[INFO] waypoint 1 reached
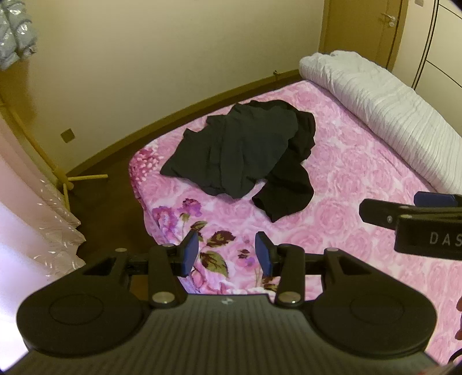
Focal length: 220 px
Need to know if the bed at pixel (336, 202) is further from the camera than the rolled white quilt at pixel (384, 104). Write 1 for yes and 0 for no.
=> 0
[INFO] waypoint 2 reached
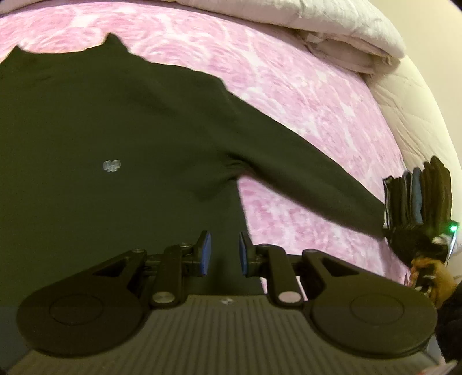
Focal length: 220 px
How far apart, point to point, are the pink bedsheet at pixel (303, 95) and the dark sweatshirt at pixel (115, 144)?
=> 38.2 cm
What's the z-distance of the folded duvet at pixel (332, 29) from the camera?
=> 41.9 cm
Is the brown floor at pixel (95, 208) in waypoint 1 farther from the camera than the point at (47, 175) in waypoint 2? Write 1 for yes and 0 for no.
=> 1
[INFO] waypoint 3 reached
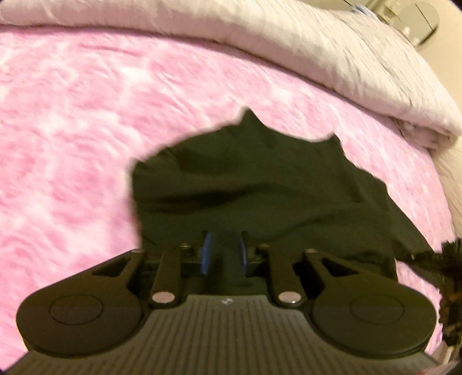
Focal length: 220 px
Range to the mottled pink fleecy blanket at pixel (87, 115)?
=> 21.8 cm
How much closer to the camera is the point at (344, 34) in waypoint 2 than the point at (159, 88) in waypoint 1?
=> 98.8 cm
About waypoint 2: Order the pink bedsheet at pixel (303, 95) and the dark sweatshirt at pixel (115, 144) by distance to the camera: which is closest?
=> The dark sweatshirt
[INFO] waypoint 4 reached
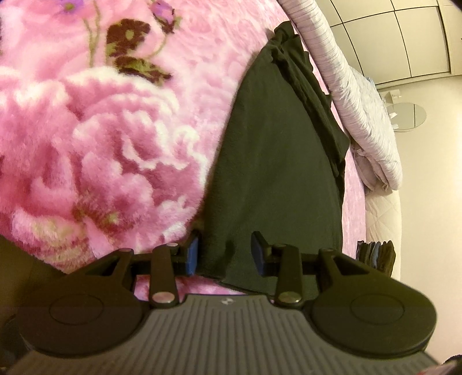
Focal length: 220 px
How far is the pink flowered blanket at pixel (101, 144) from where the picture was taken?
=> 9.9 cm
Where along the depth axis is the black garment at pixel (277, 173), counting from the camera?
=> 24.3 cm
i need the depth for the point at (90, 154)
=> 9.4 cm
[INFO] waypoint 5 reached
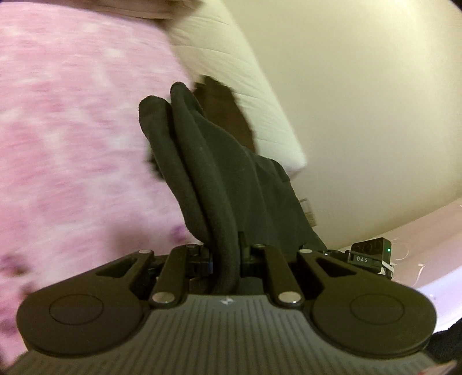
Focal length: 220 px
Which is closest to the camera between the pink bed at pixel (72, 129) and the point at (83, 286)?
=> The point at (83, 286)
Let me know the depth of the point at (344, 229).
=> 96.0 cm
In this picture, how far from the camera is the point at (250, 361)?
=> 3.7 cm
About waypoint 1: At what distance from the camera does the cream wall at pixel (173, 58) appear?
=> 130.6 cm
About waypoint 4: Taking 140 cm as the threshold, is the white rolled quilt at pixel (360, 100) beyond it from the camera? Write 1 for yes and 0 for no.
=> 0
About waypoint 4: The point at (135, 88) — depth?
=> 11.6 cm
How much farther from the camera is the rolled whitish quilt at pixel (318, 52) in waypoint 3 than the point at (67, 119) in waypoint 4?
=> 27.8 cm
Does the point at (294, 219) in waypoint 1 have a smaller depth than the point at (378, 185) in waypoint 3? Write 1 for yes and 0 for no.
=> 0
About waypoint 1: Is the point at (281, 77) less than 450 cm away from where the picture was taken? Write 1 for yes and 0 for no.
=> 1
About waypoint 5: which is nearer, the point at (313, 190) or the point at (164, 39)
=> The point at (164, 39)
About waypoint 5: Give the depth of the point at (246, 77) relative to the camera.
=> 75.0 cm
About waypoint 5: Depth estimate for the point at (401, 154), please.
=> 73.1 cm
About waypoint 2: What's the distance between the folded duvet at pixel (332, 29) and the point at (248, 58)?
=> 31.3 cm
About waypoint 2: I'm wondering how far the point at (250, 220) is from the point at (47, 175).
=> 23.6 cm
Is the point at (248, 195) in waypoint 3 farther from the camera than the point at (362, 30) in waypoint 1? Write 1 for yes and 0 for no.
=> 0
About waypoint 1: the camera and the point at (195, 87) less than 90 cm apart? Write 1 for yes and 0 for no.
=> 0
